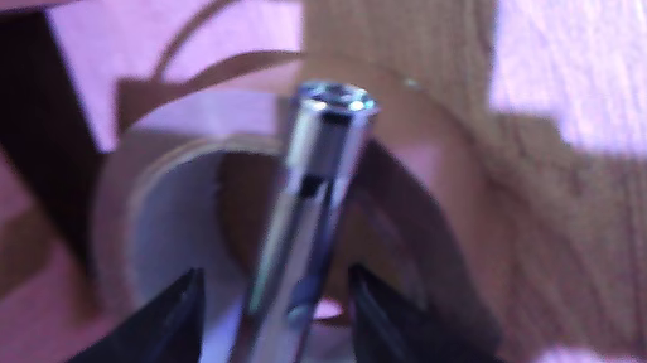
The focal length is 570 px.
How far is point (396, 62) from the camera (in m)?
0.161
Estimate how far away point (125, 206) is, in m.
0.155
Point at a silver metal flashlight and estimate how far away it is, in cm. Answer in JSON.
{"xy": [302, 228], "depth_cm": 11.4}
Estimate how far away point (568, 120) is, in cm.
14.7
